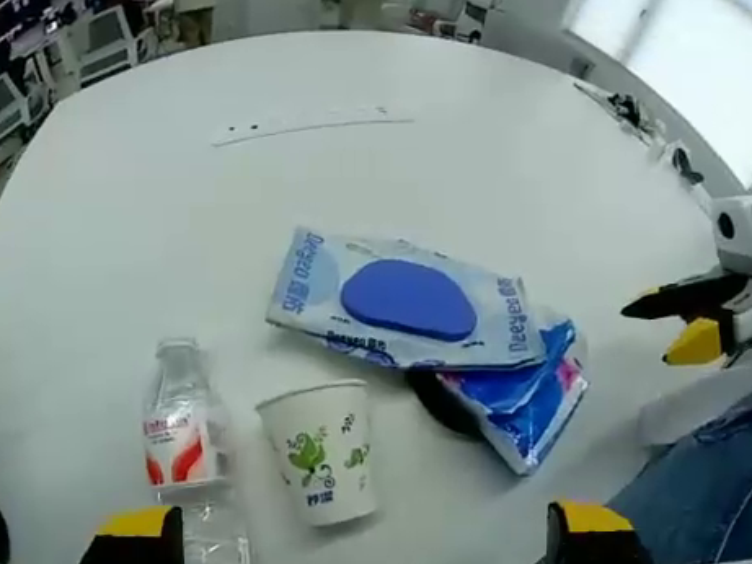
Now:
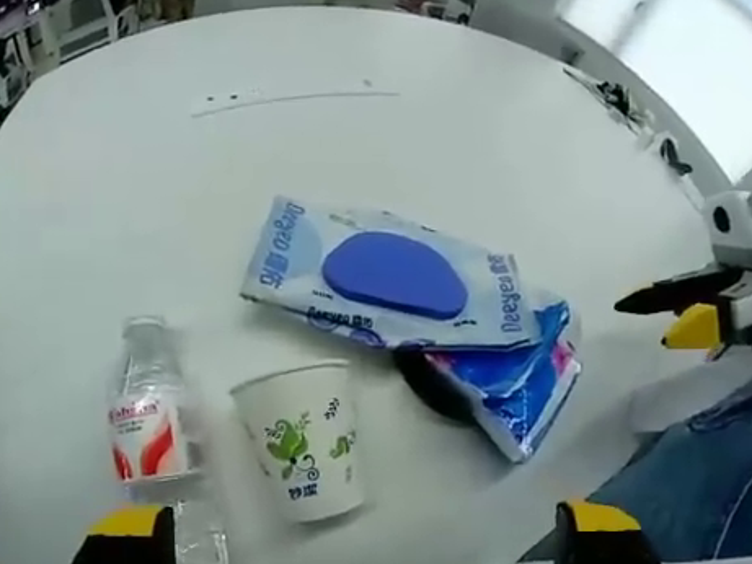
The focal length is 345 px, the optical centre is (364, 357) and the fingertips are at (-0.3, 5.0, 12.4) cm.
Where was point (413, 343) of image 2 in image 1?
[424, 363]
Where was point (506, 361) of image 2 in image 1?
[512, 379]
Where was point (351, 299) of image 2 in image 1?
[367, 323]
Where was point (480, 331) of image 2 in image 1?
[488, 352]
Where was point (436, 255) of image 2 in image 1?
[448, 280]
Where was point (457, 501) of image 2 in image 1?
[465, 511]
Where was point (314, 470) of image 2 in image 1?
[330, 478]
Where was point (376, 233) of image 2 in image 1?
[390, 261]
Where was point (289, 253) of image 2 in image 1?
[309, 280]
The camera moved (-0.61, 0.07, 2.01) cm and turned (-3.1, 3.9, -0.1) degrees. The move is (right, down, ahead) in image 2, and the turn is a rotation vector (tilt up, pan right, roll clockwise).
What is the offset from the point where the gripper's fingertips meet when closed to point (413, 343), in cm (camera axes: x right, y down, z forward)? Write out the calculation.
Same point in image 1: (424, 363)
Lens distortion: small
With the camera's turn undone = (424, 363) rotated by (3.1, -3.9, 0.1) degrees = (400, 344)
Shift in x = 400 - 413 = -13 px
Pixels from centre = 400 - 364 = 36 px
Depth = (focal length × move right - pixels from centre × move ahead) / shift = (345 × (-0.61) - 36 × 2.01) / (-13) = (-210.45 - 72.36) / (-13) = -282.81 / (-13) = 21.8 cm
Right of the camera = (x - centre x) × depth / focal length = (413 - 364) × 21.8 / 345 = 3.1 cm
Down from the camera = (y - centre y) × depth / focal length = (343 - 357) × 21.8 / 345 = -0.9 cm
Offset = (right, down, depth) - fingertips = (3.1, -0.9, 21.8) - (-0.3, 5.0, 12.4) = (3.4, -5.9, 9.4) cm
Is that point where the fingertips would close? no
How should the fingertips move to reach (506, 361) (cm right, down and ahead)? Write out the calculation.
Same point in image 1: (512, 379)
Lens distortion: too large to triangulate
Depth by eye ≈ 23.6 cm
Right of the camera ≈ 10.3 cm
Down from the camera ≈ 0.3 cm
Offset = (right, down, depth) - fingertips = (10.3, 0.3, 23.6) - (-0.3, 5.0, 12.4) = (10.6, -4.7, 11.2) cm
Is that point where the fingertips would close? no
